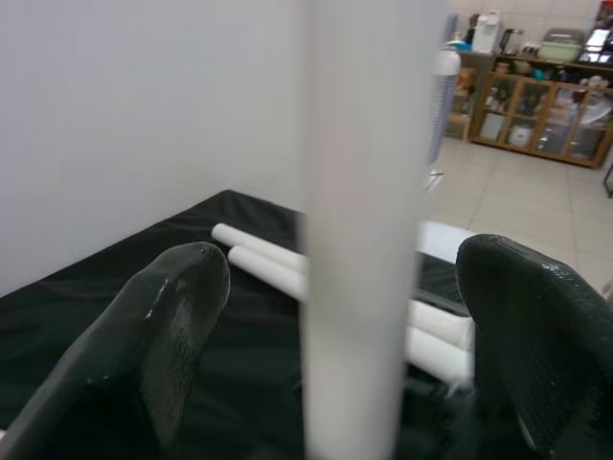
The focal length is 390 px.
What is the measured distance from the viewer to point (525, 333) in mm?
74

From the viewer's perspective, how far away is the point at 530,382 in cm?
7.1

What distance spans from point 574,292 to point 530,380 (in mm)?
18

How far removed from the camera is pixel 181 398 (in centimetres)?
7.2

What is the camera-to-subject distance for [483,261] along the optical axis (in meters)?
0.092

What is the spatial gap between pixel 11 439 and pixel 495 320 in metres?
0.088

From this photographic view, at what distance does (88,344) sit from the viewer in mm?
60

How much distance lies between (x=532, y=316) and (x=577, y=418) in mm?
18

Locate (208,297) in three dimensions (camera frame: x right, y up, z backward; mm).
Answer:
(-23, -15, -88)

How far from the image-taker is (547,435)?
6.6cm

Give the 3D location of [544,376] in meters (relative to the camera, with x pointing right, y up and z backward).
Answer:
(0.041, -0.026, -0.068)

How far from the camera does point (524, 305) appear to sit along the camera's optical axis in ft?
0.247

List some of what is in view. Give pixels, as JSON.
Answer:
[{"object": "leg", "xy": [364, 231]}, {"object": "wooden cabinet", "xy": [537, 105]}]

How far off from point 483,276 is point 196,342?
0.215 feet

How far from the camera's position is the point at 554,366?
6.6 cm
